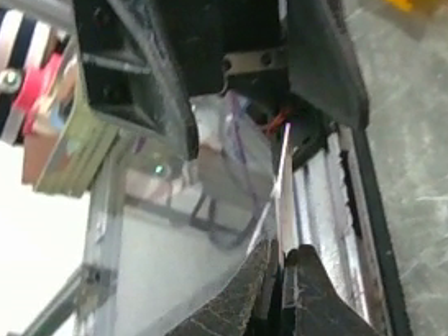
### What's the depth of the surface at (336, 141) in this frame in metres? Answer in a sentence.
The surface at (336, 141) sits about 0.559 metres away.

### What's the distance to the surface at (105, 154) from the camera position in metres? Tell me briefly.
Around 1.135 metres.

### Say the depth of the surface at (60, 194). (in metres) Answer in a sentence.
The depth is 1.166 metres.

### which of the surface at (270, 295) and the surface at (266, 9) does the camera see from farther away
Tell me briefly.
the surface at (266, 9)

### Check if the surface at (314, 310) is closer to camera than the surface at (104, 195).
yes

### For the log: distance between the surface at (105, 154) and the surface at (266, 9) in metres? Answer in a sentence.
It comes to 0.906 metres.

### Distance between the surface at (104, 195) and the surface at (270, 295) please
(in metres) Tell me briefly.
Roughly 0.987 metres.

